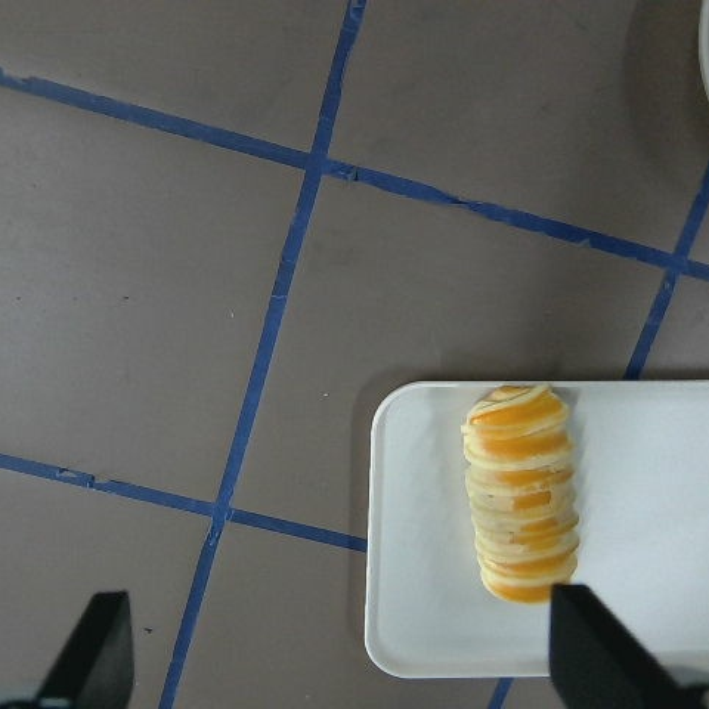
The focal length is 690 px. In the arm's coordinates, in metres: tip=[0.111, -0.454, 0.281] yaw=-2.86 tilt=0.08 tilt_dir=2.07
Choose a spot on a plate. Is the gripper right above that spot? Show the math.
Plate: pixel (663, 476)
Where the gripper would land: (296, 359)
Error right in the image ≈ 0.246 m
Error up in the image ≈ -0.087 m
Image right, in the arm's axes = (cos(yaw), sin(yaw)) = (cos(-2.86), sin(-2.86)) = (-0.961, -0.278)
Image up, in the arm's axes = (-sin(yaw), cos(yaw)) = (0.278, -0.961)
Move = error right × image right + error up × image up = 0.246 × (-0.961, -0.278) + (-0.087) × (0.278, -0.961) = (-0.261, 0.015) m
Goal = tip + move = (0.111, -0.454) + (-0.261, 0.015) = (-0.150, -0.439) m
Length of the move = √((-0.261)² + 0.015²) = 0.261 m
Lined up (within 0.02 m)? 0.261 ≥ 0.02, so no
